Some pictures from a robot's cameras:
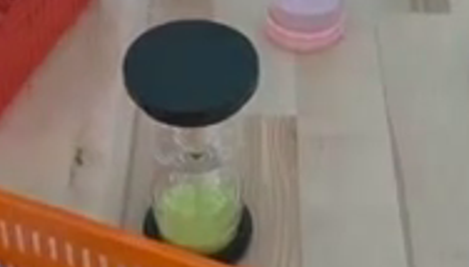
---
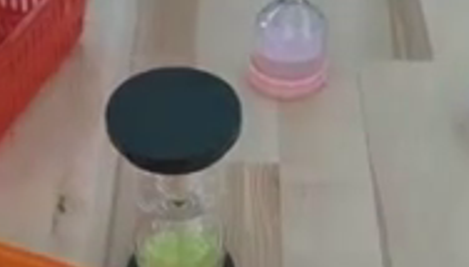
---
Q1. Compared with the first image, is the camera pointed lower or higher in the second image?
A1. higher

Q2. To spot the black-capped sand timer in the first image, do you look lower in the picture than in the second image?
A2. no

